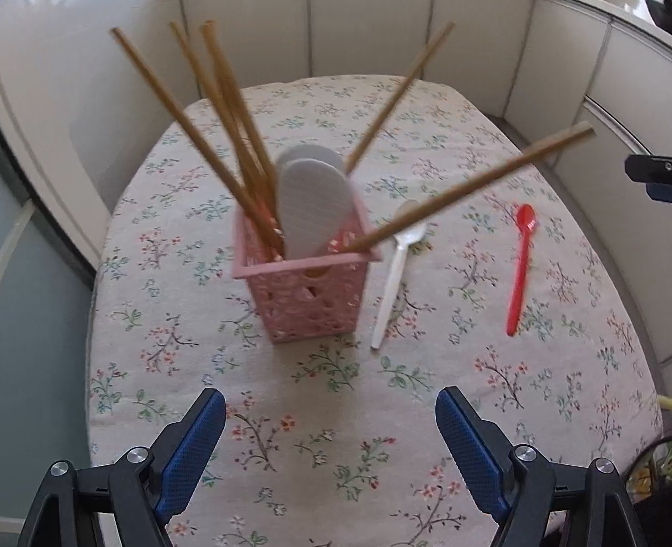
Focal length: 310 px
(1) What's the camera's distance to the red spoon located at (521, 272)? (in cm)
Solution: 28.0 centimeters.
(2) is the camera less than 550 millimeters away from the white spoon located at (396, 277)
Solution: Yes.
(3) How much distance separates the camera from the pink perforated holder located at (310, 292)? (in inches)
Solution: 7.2 inches.
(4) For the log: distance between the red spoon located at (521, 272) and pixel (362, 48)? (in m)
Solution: 0.980 meters.
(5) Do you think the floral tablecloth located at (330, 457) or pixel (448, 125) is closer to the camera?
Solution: The floral tablecloth located at (330, 457).
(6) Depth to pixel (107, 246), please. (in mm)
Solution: 277 millimeters.
